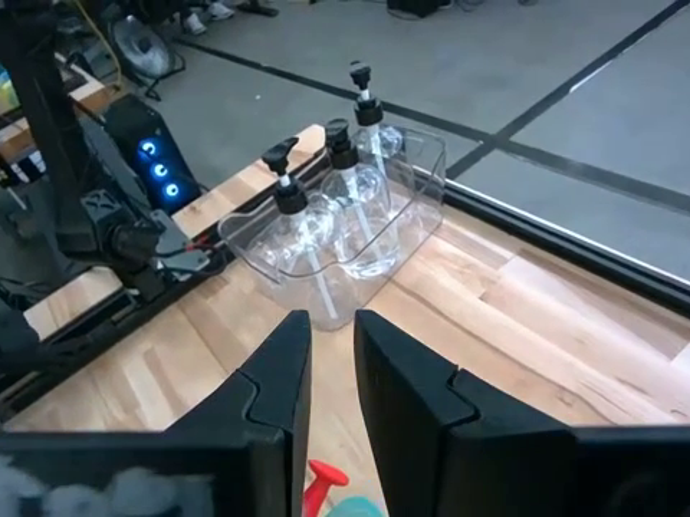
Question: Going by depth from the camera, is the spot at pixel x=541, y=35 the nearer one relative to the bottles at x=344, y=194?
Answer: no

Question: Range to the spot at pixel x=649, y=94 in m? Leave out the unit.
Answer: 2.12

Question: Between the spot at pixel x=436, y=124 and the spot at pixel x=638, y=384, what's closest to the camera?
Answer: spot at pixel x=638, y=384

Question: Which sits further from the lens, the spot at pixel x=42, y=239 or the spot at pixel x=314, y=62?
Answer: spot at pixel x=314, y=62

Question: Does the spot at pixel x=78, y=366 lie beyond 0.4m of the camera?
Answer: yes

